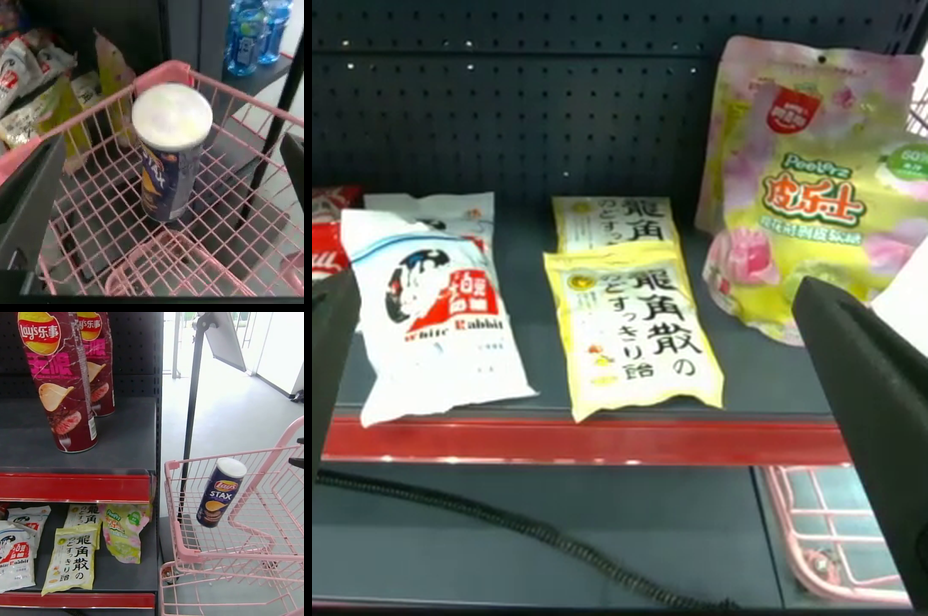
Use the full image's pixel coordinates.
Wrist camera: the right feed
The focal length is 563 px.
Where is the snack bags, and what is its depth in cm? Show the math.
Location: (634, 325)
Endpoints: (564, 344), (697, 319)
Span in pixels = √((697 - 564)² + (344 - 319)²) = 135 px
Physical span ≈ 12.1 cm
Depth = focal length · physical span / span in pixels = 563 · 12.1 / 135 = 50.5 cm
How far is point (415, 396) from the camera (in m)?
0.43
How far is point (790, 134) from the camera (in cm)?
45.2
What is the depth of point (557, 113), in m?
0.57
